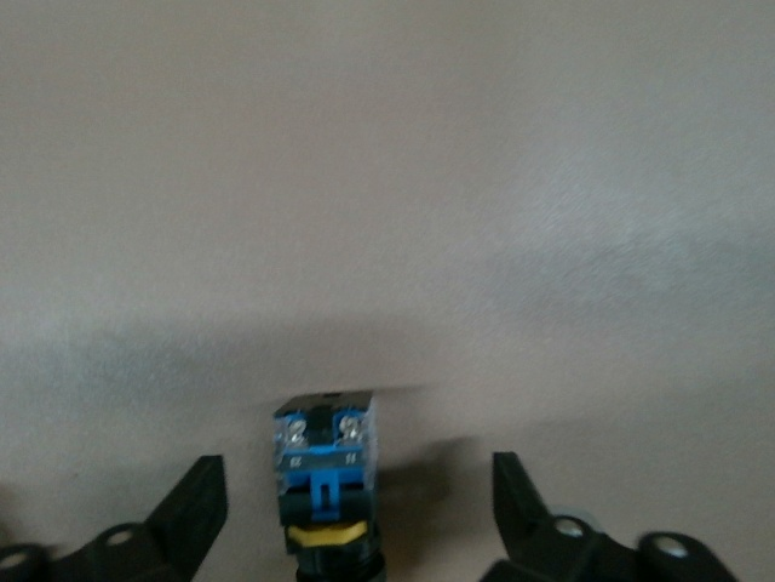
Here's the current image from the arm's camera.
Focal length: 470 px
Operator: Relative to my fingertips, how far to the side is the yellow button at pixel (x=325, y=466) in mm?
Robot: 9 to the left
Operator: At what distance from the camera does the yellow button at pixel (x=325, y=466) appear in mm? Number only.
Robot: 143
